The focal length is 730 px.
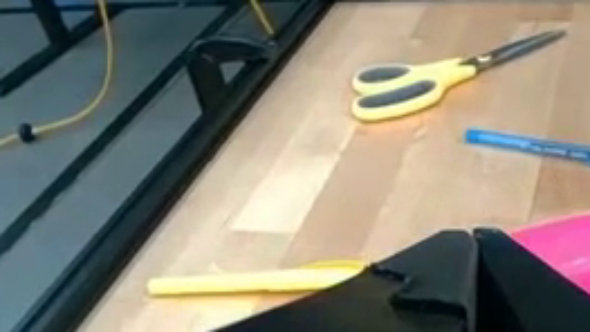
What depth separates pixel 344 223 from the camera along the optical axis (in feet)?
1.50

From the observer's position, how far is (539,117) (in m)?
0.50

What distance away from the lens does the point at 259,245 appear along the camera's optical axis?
460mm

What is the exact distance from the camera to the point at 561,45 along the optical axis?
0.57 meters

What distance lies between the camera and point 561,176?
1.446 ft

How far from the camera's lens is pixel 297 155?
20.89 inches

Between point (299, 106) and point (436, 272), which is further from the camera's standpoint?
point (299, 106)

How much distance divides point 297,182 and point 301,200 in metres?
0.02

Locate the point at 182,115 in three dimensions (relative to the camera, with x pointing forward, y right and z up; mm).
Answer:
(2457, -356, 168)

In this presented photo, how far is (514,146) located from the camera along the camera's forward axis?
47.6cm

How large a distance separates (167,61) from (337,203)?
8.054 feet

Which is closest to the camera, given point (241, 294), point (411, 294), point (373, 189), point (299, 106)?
point (411, 294)

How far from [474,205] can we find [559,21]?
25.7cm

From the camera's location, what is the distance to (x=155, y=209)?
50.0 cm

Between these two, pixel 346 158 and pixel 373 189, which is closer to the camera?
pixel 373 189

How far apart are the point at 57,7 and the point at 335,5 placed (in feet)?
8.84

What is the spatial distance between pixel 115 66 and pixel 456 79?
249.7cm

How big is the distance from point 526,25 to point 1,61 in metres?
2.92

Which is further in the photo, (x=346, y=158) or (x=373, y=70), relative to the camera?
(x=373, y=70)

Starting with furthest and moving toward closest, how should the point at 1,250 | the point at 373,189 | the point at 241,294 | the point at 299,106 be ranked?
the point at 1,250 → the point at 299,106 → the point at 373,189 → the point at 241,294

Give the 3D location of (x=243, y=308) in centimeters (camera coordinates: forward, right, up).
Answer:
(41.7, -2.7, -7.9)

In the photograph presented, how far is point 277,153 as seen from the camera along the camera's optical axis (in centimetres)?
54.0

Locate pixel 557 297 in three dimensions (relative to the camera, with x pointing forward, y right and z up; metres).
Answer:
(0.079, 0.030, -0.015)
